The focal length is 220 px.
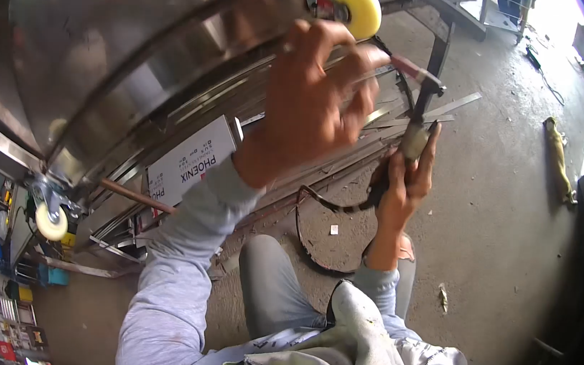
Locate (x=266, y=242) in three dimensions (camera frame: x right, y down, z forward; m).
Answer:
(-0.073, 0.175, 0.622)

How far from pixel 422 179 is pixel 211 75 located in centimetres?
33.1

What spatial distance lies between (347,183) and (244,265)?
0.556 metres

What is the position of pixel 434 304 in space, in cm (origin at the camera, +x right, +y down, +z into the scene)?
(59.8, 51.2, 67.2)

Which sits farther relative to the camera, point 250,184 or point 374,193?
point 374,193

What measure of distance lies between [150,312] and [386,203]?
1.116 ft

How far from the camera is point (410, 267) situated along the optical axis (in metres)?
0.493

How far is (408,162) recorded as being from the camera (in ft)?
0.961

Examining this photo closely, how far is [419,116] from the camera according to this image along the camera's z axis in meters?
0.266

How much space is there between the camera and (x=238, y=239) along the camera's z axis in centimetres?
99.3

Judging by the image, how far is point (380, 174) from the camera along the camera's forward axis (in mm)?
333

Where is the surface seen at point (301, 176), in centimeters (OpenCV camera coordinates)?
(4.1, -2.8, 99.4)

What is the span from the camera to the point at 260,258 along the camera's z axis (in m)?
0.585

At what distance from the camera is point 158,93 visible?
10.64 inches

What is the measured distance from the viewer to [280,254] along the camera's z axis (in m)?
0.617

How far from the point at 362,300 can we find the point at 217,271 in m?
0.848

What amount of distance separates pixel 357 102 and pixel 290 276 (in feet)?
1.735

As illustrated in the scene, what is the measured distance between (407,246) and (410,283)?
0.337 feet

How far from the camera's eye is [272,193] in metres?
0.989
